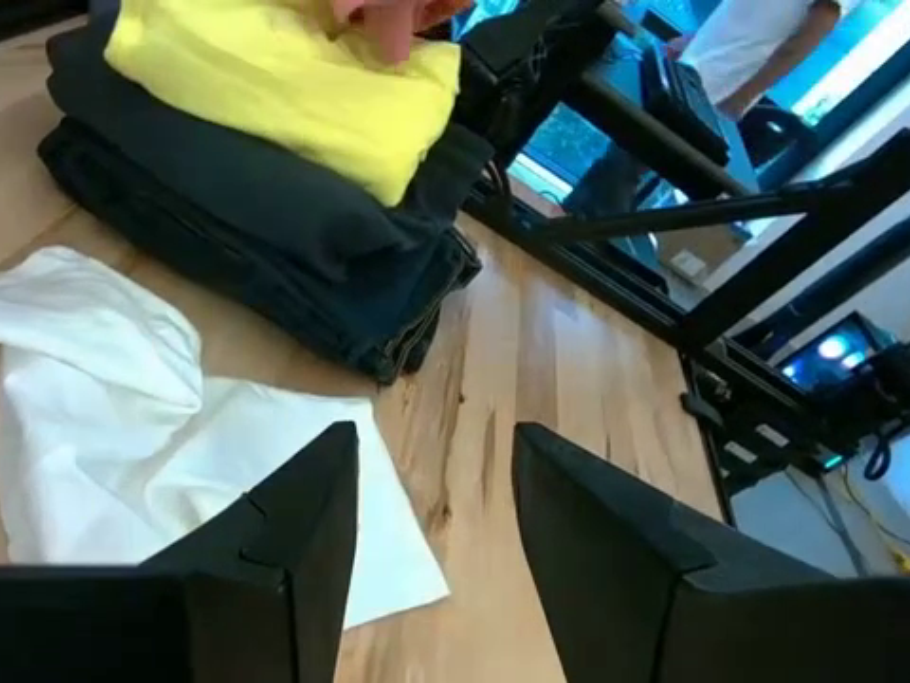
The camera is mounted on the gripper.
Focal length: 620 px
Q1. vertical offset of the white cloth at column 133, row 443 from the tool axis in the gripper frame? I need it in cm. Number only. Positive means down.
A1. 7.4

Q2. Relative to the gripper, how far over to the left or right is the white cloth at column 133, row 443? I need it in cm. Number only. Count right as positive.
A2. -11.3

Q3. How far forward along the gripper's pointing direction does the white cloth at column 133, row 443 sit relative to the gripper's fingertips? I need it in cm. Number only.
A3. 13.9

